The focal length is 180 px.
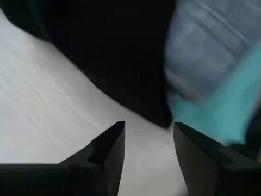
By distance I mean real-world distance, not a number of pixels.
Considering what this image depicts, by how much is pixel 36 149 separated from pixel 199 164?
0.749 feet

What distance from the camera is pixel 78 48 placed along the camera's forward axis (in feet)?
0.702

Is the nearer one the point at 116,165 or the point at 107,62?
the point at 116,165

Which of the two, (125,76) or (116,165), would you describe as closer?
(116,165)

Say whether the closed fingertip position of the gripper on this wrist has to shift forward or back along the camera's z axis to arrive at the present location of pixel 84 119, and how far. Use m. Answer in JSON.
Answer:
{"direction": "forward", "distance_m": 0.132}

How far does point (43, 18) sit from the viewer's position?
0.216 m

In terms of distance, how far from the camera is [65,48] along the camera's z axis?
0.217 metres

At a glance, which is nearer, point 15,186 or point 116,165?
point 15,186

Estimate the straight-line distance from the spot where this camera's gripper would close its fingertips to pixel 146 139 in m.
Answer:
0.140

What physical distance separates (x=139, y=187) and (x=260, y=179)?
8.78 inches

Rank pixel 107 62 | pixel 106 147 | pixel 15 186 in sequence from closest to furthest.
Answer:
pixel 15 186 → pixel 106 147 → pixel 107 62

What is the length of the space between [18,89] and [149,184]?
0.221m

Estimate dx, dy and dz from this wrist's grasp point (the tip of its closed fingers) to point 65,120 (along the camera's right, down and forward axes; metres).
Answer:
(-0.100, 0.011, 0.132)

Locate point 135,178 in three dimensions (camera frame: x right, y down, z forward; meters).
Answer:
(0.007, 0.110, 0.240)

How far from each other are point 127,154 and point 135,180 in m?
0.039

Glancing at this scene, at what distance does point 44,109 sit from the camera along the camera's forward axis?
9.42 inches

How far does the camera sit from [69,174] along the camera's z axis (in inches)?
1.34

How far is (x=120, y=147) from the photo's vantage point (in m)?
0.085

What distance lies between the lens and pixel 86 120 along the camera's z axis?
241mm

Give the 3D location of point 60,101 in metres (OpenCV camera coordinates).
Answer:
(-0.097, 0.005, 0.242)

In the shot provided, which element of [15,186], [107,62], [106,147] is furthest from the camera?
[107,62]

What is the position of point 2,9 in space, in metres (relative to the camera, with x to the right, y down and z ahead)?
(-0.175, -0.120, 0.238)

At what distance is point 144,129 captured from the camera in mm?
243

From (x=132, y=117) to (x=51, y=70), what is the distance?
0.130 metres

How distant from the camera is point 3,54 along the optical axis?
23.9 cm

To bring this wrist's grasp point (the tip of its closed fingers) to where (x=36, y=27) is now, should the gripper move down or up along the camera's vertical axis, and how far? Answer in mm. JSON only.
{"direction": "up", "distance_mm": 112}
